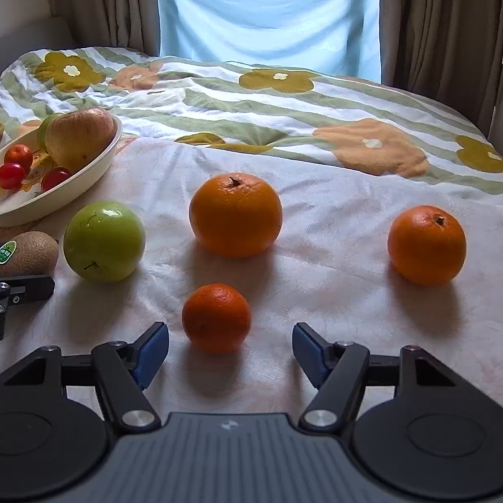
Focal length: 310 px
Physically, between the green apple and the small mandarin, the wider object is the green apple.
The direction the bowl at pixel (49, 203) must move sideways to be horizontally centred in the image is right.
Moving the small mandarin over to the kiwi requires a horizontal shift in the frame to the left.
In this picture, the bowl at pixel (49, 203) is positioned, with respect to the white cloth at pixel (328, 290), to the left.
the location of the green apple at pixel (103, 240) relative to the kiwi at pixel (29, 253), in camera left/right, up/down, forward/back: 6.4 cm right, 0.7 cm up and 1.0 cm back
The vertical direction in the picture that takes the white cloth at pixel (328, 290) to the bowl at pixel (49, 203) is up.
